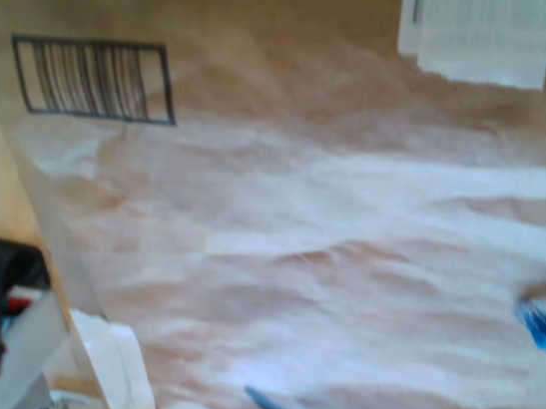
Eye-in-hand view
> Grasp planning: width of the printed barcode near (x=101, y=79)? Use millimeters. Leave out the unit.
37
